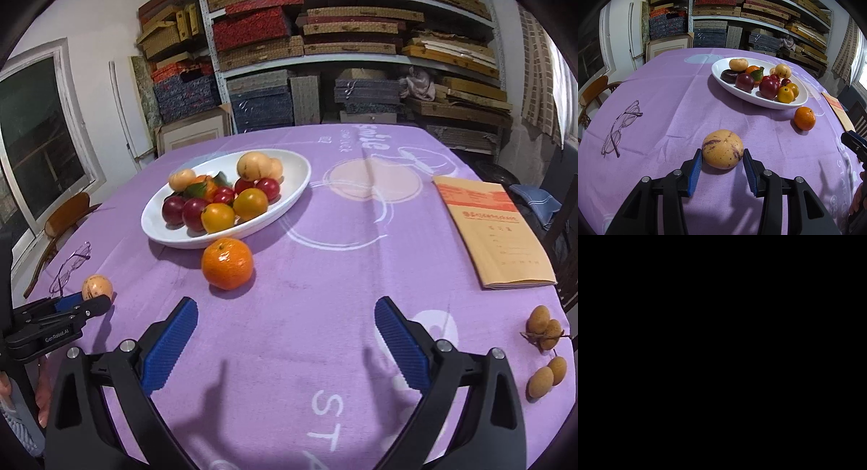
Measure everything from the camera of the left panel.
Input: How wide must the gripper open to fit around the tangerine seen at (227, 263)?
Output: 0.048 meters.
Input: What depth would a depth sensor at the camera report for the tangerine seen at (227, 263)?
Output: 0.180 meters.
